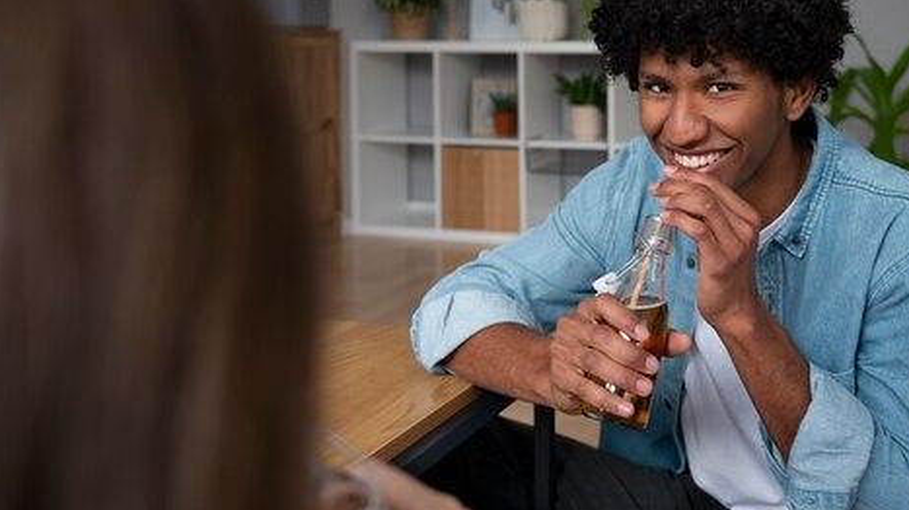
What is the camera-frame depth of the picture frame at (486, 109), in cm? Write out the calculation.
Edges: (492, 75), (492, 137)
Actual size across the line of sight ≈ 28.6 cm
Size in the image = 137 - 75 = 62 px
Focal length ≈ 1310 px
Depth = focal length · actual size / size in the image = 1310 · 28.6 / 62 = 604.3 cm
